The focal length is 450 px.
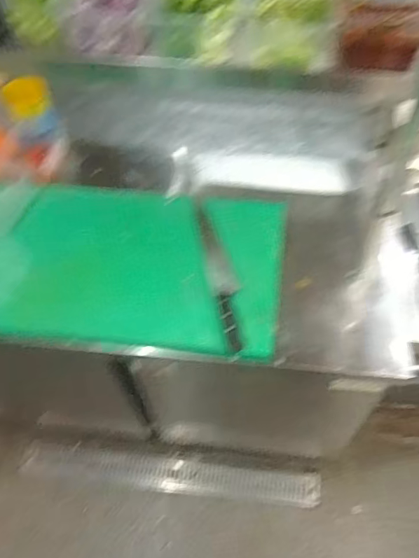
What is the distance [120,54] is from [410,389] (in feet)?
4.032

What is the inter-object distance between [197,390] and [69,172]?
0.755m

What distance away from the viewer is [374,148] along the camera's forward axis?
1.167 m

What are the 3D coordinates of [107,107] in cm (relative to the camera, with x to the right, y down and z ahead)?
(-27.6, -46.5, 128.6)

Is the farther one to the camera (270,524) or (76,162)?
(270,524)

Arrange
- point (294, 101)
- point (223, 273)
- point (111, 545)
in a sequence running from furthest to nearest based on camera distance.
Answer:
point (111, 545), point (294, 101), point (223, 273)

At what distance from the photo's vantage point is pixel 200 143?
1.271m

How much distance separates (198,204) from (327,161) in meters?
0.407

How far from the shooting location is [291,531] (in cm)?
128.6

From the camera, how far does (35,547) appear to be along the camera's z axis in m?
1.256

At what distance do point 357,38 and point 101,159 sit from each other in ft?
2.207

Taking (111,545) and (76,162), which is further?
(111,545)

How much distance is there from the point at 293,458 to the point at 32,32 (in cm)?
128.3

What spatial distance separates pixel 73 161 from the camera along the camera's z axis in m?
1.168

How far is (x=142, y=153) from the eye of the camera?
123.2 centimetres

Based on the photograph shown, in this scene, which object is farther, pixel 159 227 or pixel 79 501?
pixel 79 501

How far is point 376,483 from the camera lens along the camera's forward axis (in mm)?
1317

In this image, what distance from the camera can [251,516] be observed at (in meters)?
1.323

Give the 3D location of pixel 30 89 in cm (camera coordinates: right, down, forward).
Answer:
(-43.3, -45.8, 116.2)

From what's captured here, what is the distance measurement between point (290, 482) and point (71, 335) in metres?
0.904

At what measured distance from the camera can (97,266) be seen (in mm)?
924

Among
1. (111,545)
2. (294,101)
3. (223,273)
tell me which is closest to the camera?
(223,273)

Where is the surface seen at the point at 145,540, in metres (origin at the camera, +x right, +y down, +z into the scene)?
(-0.193, 0.786, 1.295)
